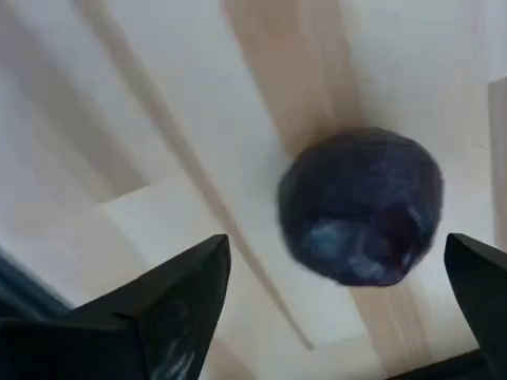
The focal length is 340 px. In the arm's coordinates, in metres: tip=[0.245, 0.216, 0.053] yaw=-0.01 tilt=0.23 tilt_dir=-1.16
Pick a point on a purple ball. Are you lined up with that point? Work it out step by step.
Purple ball: pixel (360, 206)
Spot straight below the gripper: (336, 244)
Error right in the image: about 0.007 m
Error up in the image: about 0.012 m
Image right, in the arm's axes = (cos(yaw), sin(yaw)) = (cos(-0.01), sin(-0.01)) = (1.000, -0.010)
Image up, in the arm's axes = (-sin(yaw), cos(yaw)) = (0.010, 1.000)
Move = error right * image right + error up * image up = 0.007 * (1.000, -0.010) + 0.012 * (0.010, 1.000) = (0.007, 0.012) m
Goal = tip + move = (0.245, 0.216) + (0.007, 0.012) = (0.252, 0.228) m
Distance to move = sqrt(0.007^2 + 0.012^2) = 0.014 m
Lined up (within 0.02 m)? 0.014 < 0.02, so yes
